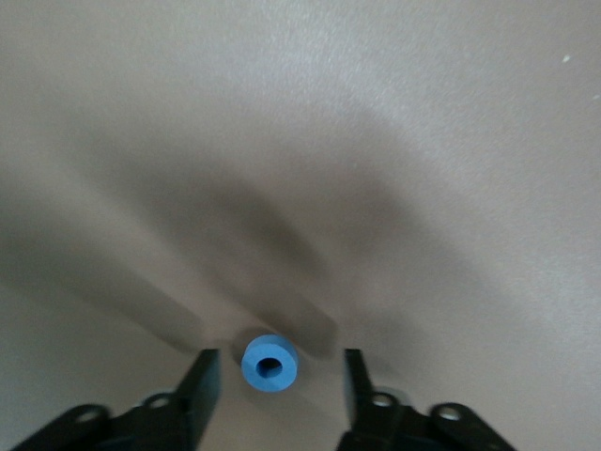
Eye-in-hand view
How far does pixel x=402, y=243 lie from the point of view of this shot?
about 151 mm

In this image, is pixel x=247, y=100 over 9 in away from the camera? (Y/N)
N

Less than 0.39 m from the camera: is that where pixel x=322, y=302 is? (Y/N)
Y

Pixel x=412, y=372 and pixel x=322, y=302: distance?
about 55 mm

